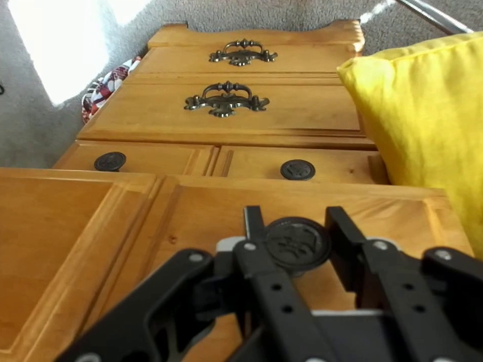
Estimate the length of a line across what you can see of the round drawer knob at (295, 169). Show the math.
Real size ~ 3.1 cm
Opposite edges: (280, 169), (315, 169)
Size in the image = 315 - 280 = 35 px
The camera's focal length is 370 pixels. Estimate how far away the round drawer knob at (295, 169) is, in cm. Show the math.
Distance = focal length * real size / size in the image = 370 * 3.1 / 35 = 32.8 cm
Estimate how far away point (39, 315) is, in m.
0.168
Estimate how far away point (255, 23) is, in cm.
71.3
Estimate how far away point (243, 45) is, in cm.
58.5
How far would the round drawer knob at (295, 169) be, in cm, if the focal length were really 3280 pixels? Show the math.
Distance = focal length * real size / size in the image = 3280 * 3.1 / 35 = 290.5 cm
